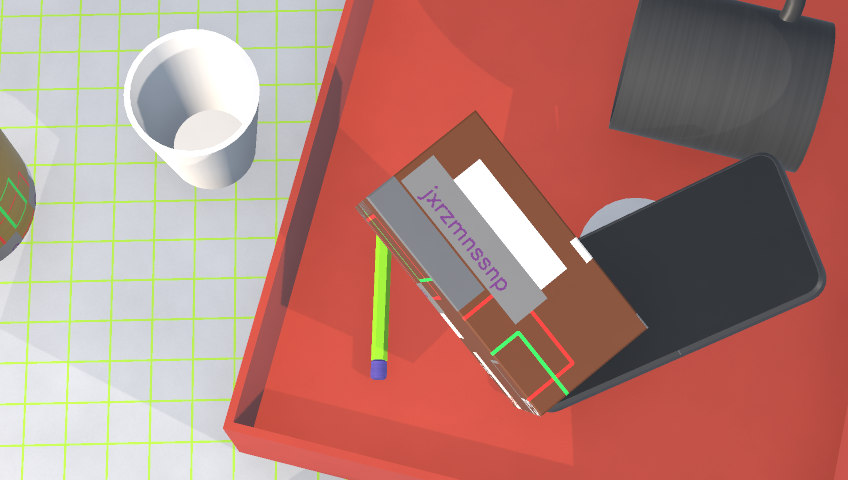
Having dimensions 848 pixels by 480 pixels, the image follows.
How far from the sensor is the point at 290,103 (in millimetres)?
917

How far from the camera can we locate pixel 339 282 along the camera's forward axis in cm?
88.7

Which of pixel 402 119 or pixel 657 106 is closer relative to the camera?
pixel 657 106

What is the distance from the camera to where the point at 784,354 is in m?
0.877

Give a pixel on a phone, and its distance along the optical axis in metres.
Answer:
(704,266), 0.826 metres

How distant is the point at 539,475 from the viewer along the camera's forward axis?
861 millimetres

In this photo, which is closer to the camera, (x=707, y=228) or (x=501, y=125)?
(x=707, y=228)

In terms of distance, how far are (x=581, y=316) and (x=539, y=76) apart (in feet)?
0.644

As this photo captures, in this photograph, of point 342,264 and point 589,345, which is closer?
point 589,345

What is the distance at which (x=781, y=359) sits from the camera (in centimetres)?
87.7

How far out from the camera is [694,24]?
33.16 inches

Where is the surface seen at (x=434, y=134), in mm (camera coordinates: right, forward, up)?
(6, 909, 56)

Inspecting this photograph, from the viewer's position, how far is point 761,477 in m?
0.860

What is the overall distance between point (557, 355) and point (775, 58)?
195 millimetres

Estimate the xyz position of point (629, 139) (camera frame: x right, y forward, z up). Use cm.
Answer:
(11.0, 90.9, 5.4)

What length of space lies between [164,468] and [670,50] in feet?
1.084

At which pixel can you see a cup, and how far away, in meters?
(196, 105), 0.904 meters

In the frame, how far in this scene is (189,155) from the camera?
2.689 ft

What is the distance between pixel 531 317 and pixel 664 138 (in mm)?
157
